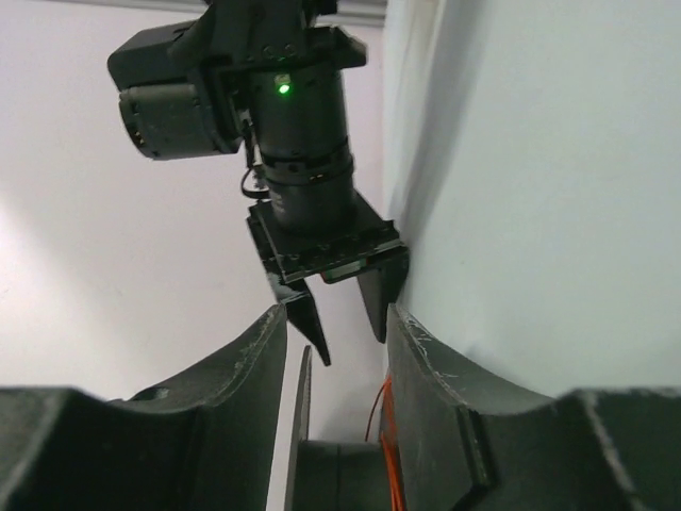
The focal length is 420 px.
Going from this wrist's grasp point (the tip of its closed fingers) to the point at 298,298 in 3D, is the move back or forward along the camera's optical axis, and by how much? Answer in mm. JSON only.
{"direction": "forward", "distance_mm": 118}

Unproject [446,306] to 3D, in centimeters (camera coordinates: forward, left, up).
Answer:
(18.6, -4.6, -2.1)

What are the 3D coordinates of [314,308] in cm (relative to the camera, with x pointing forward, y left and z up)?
(27.5, 2.0, -3.3)

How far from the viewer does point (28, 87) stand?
550 mm

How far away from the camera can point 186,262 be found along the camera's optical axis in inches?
17.07

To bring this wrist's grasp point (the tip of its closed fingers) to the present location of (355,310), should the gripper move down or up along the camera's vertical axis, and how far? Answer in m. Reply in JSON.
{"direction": "down", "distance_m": 0.034}

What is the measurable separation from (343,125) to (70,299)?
1.115 ft

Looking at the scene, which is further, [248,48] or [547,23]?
[248,48]

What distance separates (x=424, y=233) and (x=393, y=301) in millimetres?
70

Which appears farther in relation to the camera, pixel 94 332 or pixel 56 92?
pixel 56 92

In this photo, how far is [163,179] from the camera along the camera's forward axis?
0.485m

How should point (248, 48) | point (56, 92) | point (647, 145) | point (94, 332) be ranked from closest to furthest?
point (647, 145) → point (248, 48) → point (94, 332) → point (56, 92)

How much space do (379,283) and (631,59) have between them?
0.220 m

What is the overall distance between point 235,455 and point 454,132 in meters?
0.168

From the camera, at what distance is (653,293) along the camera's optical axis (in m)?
0.065

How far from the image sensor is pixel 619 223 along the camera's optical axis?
0.241 ft

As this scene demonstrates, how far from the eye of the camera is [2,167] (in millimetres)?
484

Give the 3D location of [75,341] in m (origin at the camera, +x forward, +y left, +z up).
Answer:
(0.389, 0.254, -0.078)

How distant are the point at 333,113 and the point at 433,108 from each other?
0.197 ft

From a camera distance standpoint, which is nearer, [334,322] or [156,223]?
[334,322]

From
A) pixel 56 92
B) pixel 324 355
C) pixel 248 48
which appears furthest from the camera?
pixel 56 92

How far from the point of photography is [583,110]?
88mm

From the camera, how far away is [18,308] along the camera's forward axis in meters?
0.402

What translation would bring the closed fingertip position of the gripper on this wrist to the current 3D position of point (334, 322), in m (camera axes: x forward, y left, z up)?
(0.259, 0.008, -0.044)

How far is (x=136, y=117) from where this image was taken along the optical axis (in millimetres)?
227

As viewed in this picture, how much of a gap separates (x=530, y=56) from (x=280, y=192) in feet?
0.542

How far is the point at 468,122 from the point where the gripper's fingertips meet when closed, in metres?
0.093
